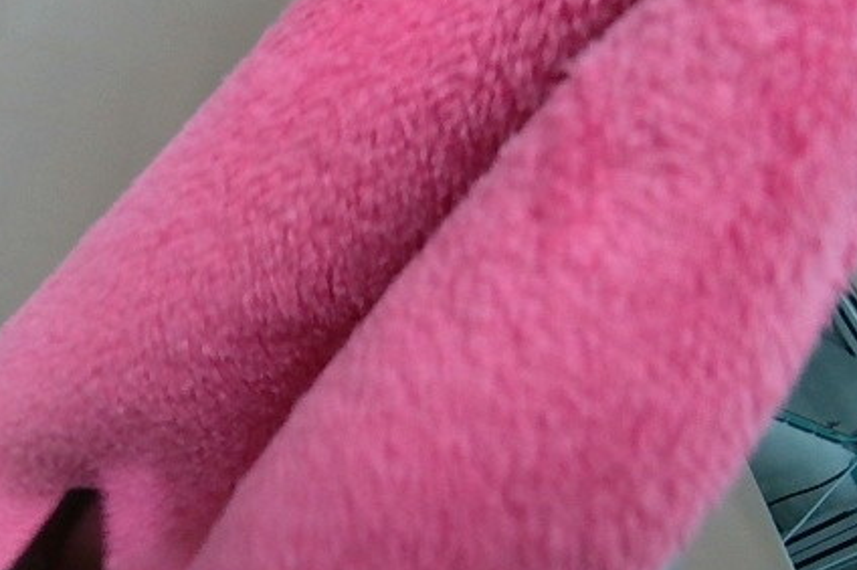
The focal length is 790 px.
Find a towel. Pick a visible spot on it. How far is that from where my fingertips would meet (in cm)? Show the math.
Where the fingertips would meet: pixel (264, 523), depth ≈ 16.4 cm
Towel: pixel (421, 350), depth ≈ 9.1 cm
Forward = object depth - fingertip depth = 9.1 - 16.4 = -7.3 cm
Right of the fingertips ≈ 2.3 cm
Down from the fingertips ≈ -4.8 cm
Distance = √(forward² + right² + down²) = √((-7.3)² + 2.3² + (-4.8)²) = 9.0 cm
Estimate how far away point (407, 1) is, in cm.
10.6
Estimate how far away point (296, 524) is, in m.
0.093
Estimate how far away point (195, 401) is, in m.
0.127
